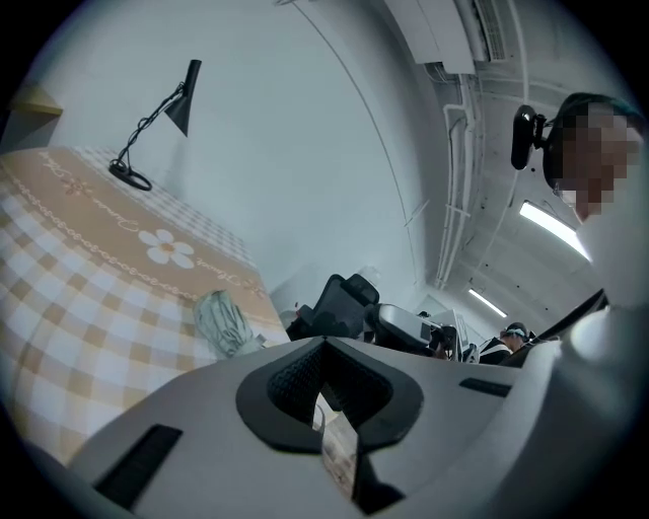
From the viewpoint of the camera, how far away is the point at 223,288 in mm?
411

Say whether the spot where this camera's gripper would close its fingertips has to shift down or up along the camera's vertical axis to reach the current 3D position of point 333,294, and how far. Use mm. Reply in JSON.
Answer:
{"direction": "down", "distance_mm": 209}

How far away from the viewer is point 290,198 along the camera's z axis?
101.0 centimetres

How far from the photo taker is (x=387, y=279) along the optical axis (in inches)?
96.86

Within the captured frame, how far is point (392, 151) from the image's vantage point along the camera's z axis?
1.22m

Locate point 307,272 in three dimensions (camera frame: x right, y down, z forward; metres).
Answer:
(-0.156, 0.109, 1.447)

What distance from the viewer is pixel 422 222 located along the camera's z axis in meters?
2.17

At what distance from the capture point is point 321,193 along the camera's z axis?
1113 mm

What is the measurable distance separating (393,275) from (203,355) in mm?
2722

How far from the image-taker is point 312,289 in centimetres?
161.1

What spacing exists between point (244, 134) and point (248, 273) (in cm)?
77.8

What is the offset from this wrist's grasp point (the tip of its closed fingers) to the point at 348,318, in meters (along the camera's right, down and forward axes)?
(0.183, 0.406, 1.047)

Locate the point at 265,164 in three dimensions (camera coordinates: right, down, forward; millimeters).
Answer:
(-359, -586, 809)

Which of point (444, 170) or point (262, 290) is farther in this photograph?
point (444, 170)

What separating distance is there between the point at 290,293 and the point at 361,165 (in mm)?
1337

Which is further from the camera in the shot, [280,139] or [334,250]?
[334,250]

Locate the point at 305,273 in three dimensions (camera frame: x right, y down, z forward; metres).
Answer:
(-0.175, 0.119, 1.442)

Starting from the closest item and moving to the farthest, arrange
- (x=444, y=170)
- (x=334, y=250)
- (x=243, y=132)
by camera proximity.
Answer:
(x=243, y=132)
(x=334, y=250)
(x=444, y=170)

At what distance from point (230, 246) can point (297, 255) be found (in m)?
0.65

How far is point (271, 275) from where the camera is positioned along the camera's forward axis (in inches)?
49.08

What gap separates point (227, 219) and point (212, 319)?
819 mm

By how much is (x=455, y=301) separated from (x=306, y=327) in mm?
4596

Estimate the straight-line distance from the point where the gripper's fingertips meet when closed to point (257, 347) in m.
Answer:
0.23

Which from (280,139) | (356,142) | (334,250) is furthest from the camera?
(334,250)

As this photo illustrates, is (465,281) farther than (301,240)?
Yes

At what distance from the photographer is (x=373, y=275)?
181.2cm

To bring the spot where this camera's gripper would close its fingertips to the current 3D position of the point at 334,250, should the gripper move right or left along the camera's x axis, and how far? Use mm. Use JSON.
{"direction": "right", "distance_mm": 90}
